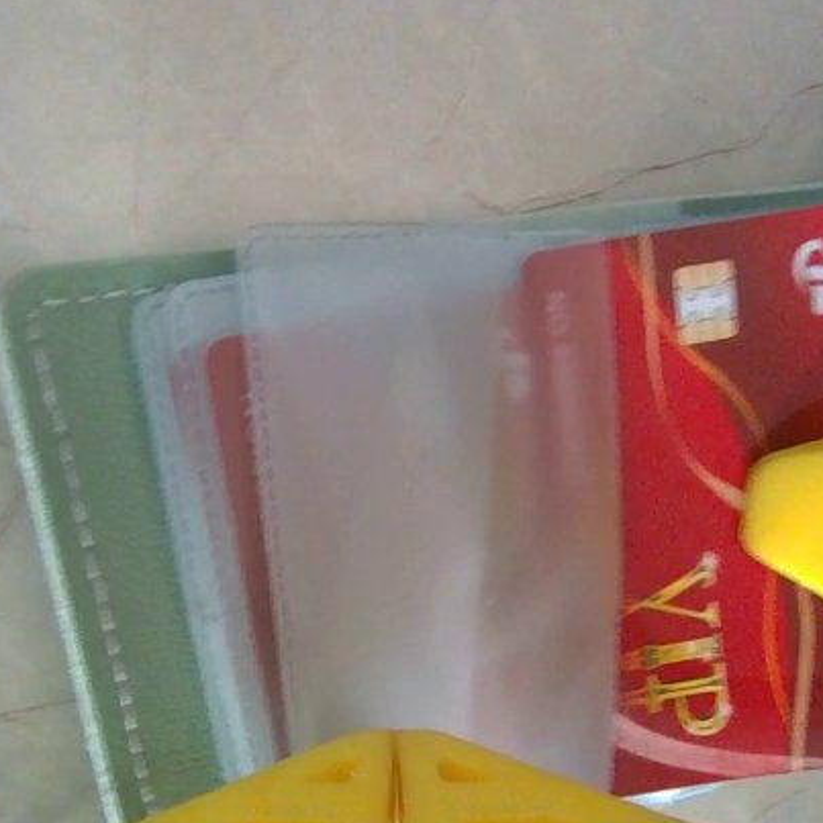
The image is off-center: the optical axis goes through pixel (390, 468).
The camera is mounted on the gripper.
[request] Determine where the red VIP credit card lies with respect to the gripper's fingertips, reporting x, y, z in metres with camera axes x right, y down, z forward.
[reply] (0.049, -0.035, 0.025)
